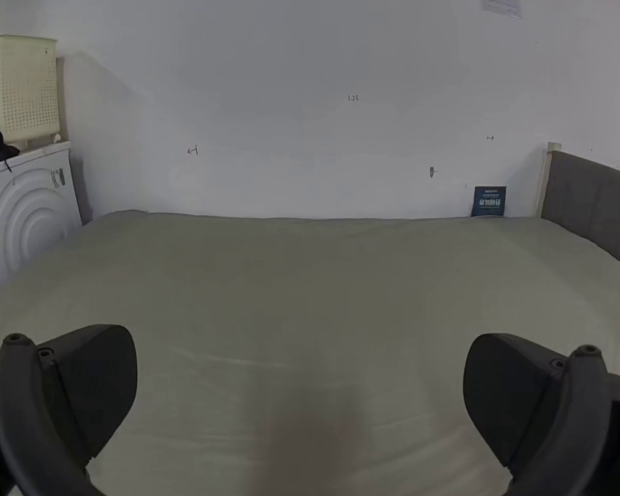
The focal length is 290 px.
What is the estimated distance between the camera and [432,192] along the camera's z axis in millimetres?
1142

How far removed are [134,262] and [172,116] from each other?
2.020 ft

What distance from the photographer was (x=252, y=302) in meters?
0.661

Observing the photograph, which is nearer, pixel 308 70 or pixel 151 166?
pixel 308 70

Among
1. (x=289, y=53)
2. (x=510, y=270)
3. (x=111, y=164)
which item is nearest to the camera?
(x=510, y=270)

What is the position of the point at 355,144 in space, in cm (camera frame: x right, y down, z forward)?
(17.6, -39.0, 105.6)

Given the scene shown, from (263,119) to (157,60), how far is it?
52.2 centimetres

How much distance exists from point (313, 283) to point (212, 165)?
0.679 meters

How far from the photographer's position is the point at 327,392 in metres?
0.450

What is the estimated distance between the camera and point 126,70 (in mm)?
910

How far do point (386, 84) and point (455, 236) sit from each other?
61.5 centimetres

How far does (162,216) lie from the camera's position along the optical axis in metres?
1.127

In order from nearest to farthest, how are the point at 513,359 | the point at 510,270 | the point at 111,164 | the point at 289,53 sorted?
the point at 513,359, the point at 510,270, the point at 289,53, the point at 111,164

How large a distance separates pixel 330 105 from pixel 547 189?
1040 mm

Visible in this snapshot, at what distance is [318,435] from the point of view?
1.241ft

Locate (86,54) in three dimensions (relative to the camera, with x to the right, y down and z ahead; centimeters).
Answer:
(-102.2, -81.9, 85.4)

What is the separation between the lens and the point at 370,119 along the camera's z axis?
101.1 centimetres

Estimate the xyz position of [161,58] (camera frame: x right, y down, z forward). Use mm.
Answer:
(-599, -728, 895)

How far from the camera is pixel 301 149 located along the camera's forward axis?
1068 millimetres

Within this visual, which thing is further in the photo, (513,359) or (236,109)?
(236,109)

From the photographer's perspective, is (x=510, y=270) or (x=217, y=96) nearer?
(x=510, y=270)

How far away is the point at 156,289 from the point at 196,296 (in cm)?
11.7

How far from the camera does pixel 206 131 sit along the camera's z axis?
1038mm
